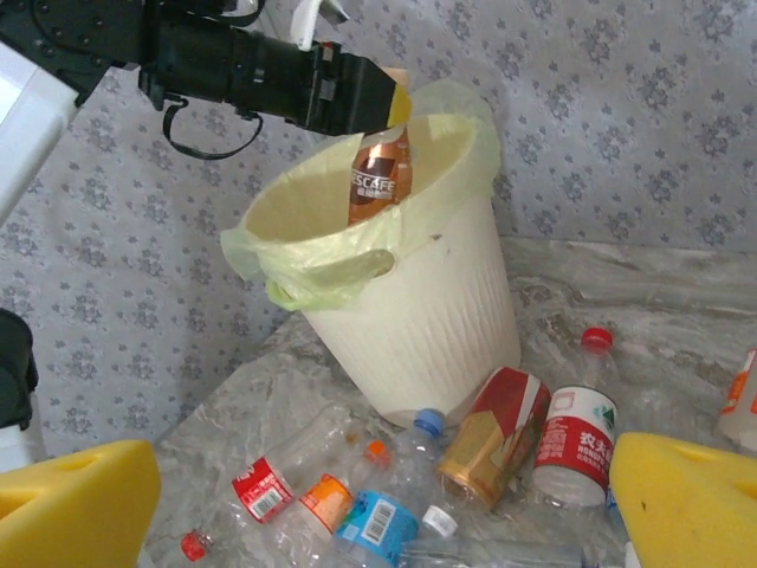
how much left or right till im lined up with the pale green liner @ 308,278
Left: 6.3 centimeters
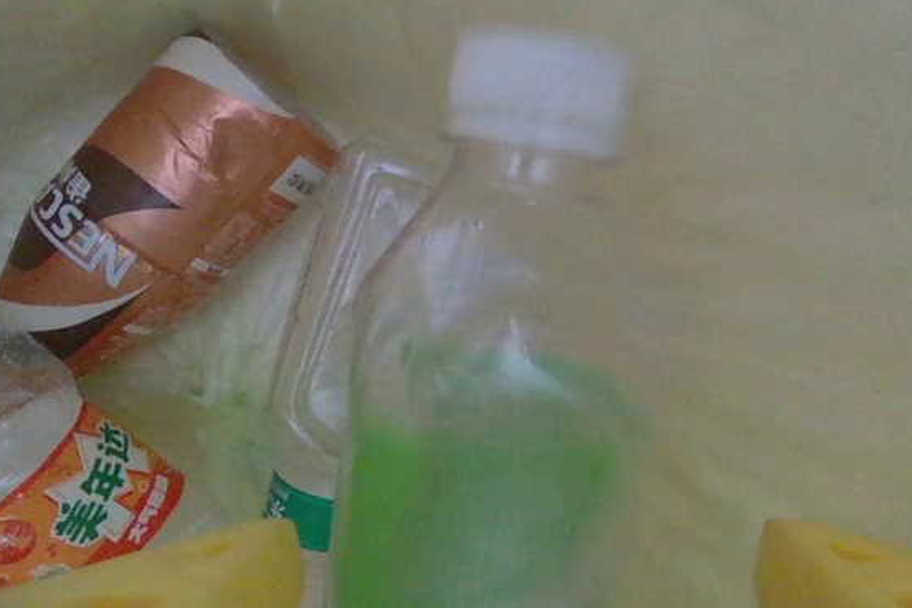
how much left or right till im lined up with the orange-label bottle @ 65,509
Left: 12.5 centimeters
